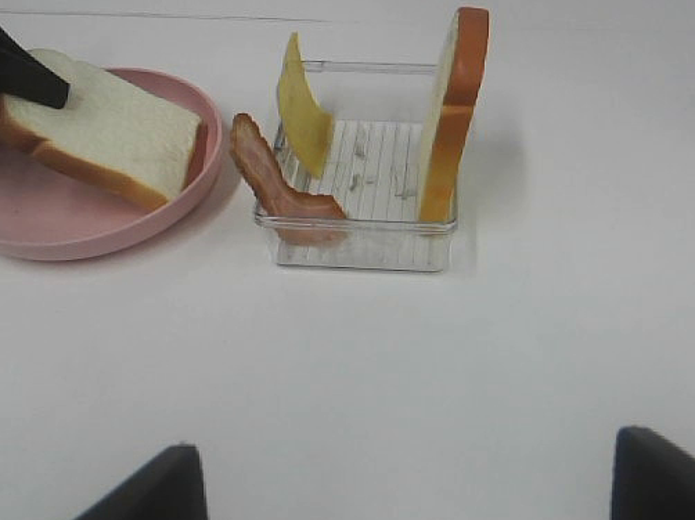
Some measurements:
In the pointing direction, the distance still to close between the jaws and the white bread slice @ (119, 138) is 0.40 meters.
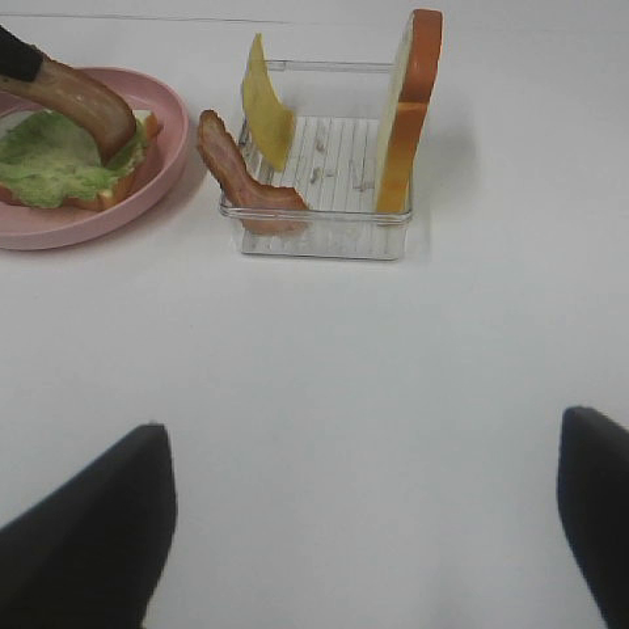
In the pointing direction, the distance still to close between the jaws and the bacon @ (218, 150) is 0.34 meters.
